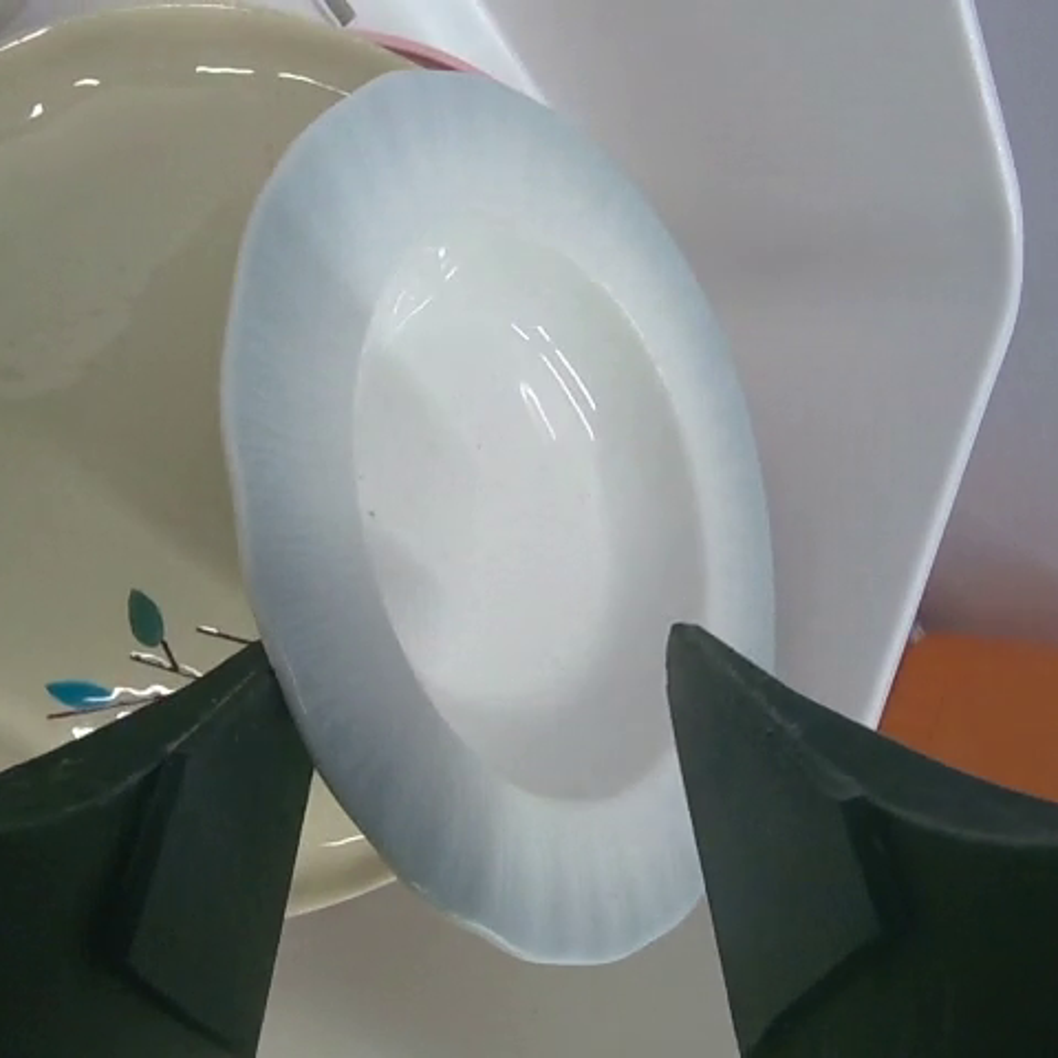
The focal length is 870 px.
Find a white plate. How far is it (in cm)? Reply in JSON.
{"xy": [492, 450], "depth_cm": 18.4}
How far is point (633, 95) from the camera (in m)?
0.312
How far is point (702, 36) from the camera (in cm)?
28.1
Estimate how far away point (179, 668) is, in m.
0.193
